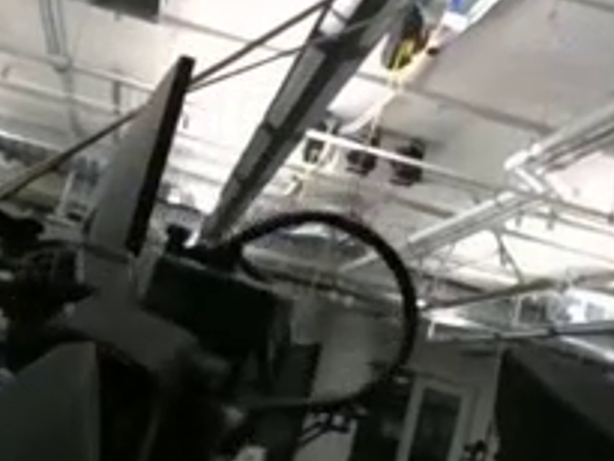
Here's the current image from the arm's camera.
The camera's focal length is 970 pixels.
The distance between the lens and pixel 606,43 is 3.70m.
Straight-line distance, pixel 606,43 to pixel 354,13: 1.45m.
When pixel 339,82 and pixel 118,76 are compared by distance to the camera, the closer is pixel 339,82.
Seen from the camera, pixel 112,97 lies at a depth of 5.21m.
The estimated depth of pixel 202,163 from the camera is 4.83m.
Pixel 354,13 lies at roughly 2.63m from the camera.
